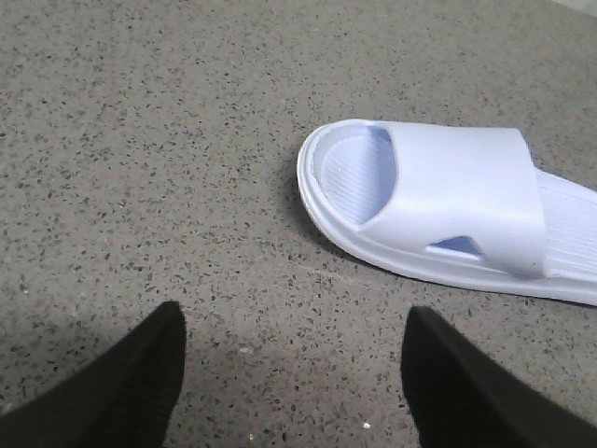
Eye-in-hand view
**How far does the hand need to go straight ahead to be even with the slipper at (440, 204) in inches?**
~4.7 inches.

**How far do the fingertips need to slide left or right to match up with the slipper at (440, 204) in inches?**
2.9 inches right.

